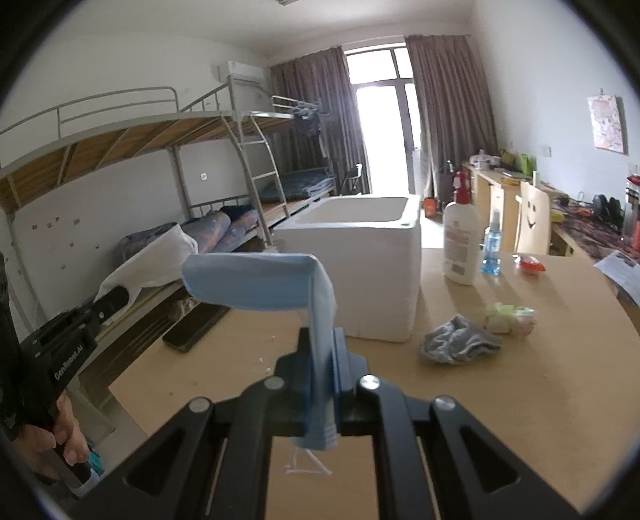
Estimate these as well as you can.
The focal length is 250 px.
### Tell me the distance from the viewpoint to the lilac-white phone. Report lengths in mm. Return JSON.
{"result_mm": null}

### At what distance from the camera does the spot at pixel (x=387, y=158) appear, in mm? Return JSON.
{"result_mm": 3305}

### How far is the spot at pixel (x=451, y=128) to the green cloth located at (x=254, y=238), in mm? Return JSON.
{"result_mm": null}

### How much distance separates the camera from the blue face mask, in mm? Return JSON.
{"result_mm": 111}

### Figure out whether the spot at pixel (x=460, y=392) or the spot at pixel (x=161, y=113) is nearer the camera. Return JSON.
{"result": "spot at pixel (x=460, y=392)"}

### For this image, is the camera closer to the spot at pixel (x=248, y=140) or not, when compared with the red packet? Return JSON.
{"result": false}

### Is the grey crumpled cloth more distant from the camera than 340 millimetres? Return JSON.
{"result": false}

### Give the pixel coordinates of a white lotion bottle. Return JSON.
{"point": [460, 240]}

